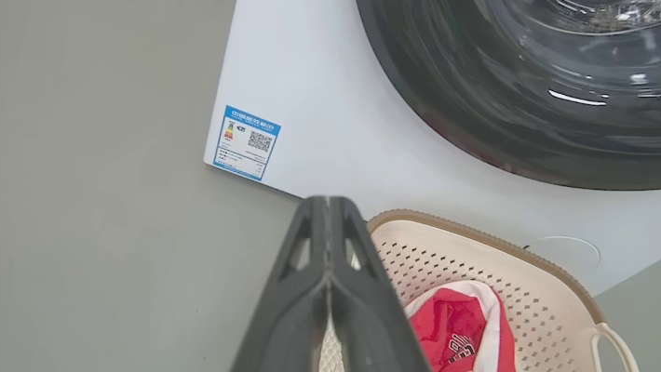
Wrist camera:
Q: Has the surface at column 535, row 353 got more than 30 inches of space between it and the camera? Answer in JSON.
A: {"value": false}
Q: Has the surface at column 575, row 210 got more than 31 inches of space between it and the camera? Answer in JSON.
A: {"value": false}
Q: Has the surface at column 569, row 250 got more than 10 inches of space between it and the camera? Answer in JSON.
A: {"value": true}
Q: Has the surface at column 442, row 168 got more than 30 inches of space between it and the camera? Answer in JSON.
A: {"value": false}
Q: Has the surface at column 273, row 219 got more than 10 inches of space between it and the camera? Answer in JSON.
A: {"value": true}
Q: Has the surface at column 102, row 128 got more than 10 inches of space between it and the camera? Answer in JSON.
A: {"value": true}
